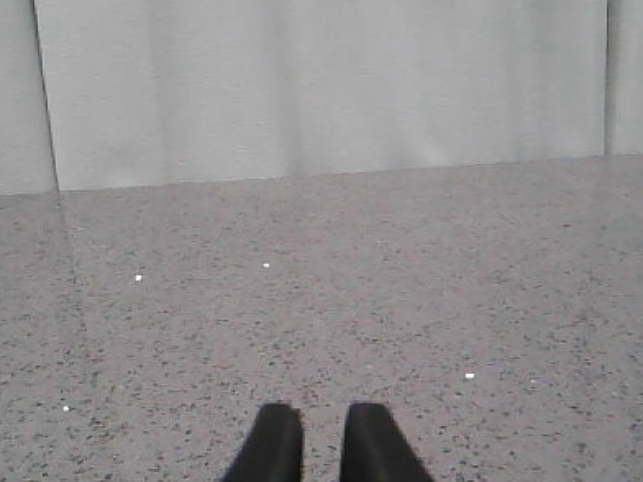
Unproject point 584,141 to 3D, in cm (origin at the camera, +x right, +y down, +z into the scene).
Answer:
(21.5, -8.1, 65.9)

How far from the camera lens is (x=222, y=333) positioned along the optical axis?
0.387m

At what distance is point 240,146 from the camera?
0.641 metres

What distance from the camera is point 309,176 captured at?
642 mm

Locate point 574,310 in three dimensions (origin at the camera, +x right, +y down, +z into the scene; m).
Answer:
(0.122, 0.033, 0.390)

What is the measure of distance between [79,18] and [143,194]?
0.445 feet

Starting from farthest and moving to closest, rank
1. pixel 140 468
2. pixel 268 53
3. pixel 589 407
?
pixel 268 53
pixel 589 407
pixel 140 468

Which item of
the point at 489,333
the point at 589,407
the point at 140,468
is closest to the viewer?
the point at 140,468

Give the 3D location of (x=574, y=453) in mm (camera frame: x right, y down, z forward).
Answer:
(89, 74, 285)

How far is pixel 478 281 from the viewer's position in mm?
430

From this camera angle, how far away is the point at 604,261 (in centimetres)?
44.4

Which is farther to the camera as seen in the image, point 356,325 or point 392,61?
point 392,61

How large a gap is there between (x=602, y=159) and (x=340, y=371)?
37.9 cm

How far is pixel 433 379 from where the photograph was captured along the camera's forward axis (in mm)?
337

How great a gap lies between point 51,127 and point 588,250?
0.401 meters

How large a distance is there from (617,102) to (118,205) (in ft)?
1.307

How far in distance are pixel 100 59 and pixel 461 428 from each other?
1.383ft

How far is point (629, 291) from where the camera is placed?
0.406m

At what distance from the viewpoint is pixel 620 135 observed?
0.657 metres

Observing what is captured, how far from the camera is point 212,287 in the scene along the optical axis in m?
0.442

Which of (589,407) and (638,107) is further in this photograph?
(638,107)

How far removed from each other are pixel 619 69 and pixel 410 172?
184 millimetres
